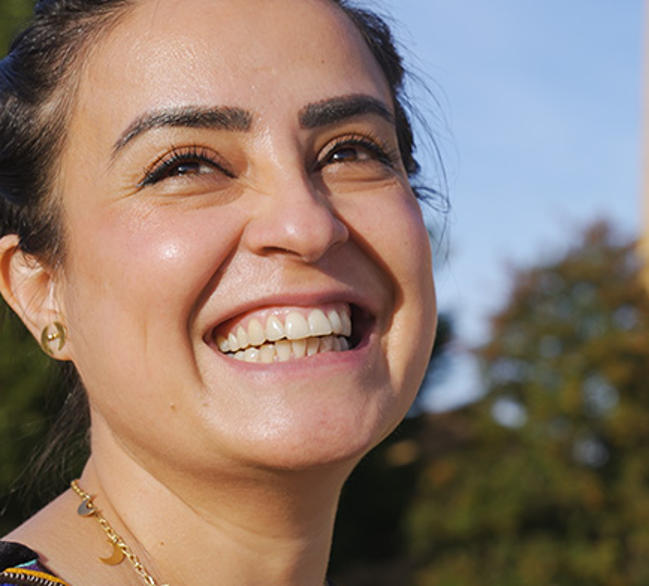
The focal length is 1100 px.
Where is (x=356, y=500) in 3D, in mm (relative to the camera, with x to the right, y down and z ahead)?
(280, 1796, 9635)

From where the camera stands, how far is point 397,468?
34.4 feet

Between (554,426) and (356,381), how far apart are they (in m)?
10.5

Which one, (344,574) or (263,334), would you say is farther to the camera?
(344,574)

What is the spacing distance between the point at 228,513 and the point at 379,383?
272 millimetres

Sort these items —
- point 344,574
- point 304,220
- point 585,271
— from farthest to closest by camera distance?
point 585,271 > point 344,574 > point 304,220

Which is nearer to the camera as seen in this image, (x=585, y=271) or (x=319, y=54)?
(x=319, y=54)

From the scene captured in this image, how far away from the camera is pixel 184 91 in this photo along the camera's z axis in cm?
145

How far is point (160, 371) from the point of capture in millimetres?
1412

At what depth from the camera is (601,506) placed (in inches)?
450

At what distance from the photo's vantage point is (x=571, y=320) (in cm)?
1187

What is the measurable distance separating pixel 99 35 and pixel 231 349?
20.3 inches

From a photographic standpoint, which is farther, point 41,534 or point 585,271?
point 585,271

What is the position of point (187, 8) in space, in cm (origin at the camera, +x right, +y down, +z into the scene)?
(-19, -40, 154)

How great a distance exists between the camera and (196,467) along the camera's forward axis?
1461 millimetres

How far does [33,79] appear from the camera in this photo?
168 cm

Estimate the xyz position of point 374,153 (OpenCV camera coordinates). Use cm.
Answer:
(7, -20, 160)

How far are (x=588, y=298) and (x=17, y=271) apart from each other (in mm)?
10773

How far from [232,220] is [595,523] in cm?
1086

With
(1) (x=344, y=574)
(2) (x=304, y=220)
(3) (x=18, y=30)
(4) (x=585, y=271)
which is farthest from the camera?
(4) (x=585, y=271)

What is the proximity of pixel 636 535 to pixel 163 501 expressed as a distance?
1066 cm

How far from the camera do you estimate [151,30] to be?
59.8 inches

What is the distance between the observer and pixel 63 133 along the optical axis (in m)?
1.59
